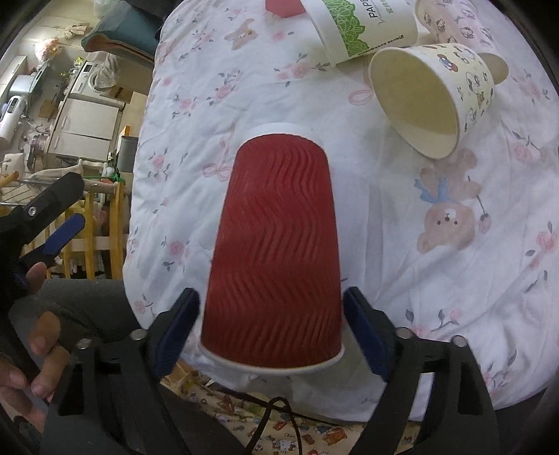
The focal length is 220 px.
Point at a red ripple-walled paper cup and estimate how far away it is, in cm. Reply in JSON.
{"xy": [272, 312], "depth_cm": 8.0}
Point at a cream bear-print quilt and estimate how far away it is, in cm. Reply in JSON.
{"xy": [449, 245], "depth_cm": 9.8}
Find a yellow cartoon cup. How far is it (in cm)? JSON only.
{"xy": [423, 78], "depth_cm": 6.1}
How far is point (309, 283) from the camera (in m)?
0.09
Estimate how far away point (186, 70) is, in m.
0.24
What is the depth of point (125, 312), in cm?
26.6
